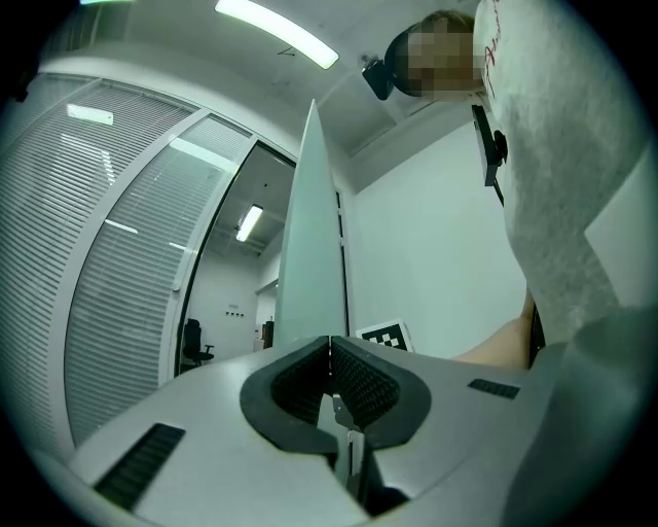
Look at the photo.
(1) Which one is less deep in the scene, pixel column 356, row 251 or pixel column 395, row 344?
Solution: Pixel column 395, row 344 is closer.
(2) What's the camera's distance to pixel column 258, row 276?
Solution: 13.6 feet from the camera.
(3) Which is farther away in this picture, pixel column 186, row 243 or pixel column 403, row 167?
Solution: Pixel column 403, row 167 sits farther back.
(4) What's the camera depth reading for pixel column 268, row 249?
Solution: About 13.3 feet from the camera.
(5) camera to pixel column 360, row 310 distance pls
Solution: Pixel column 360, row 310 sits about 3.4 feet away.
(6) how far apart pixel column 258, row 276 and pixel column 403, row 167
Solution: I get 13.6 feet.
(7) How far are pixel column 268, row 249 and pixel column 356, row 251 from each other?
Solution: It's about 11.1 feet.
